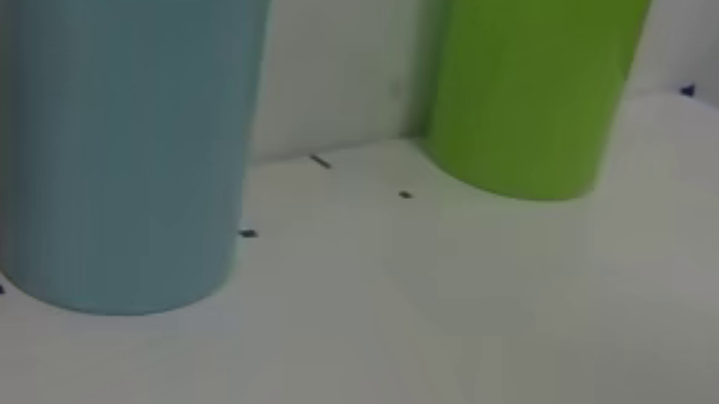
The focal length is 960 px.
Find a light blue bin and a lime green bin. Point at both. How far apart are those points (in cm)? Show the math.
Light blue bin: pixel (130, 57), depth: about 49.1 cm
Lime green bin: pixel (546, 23), depth: about 72.6 cm
Offset in the image plane: about 27.5 cm
Depth offset = 72.6 - 49.1 = 23.5 cm
Straight-line distance = sqrt(offset in the image plane^2 + depth offset^2) = sqrt(27.5^2 + 23.5^2) = 36.2 cm
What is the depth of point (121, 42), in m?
0.487
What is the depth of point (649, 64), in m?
1.059
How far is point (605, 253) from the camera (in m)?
0.719
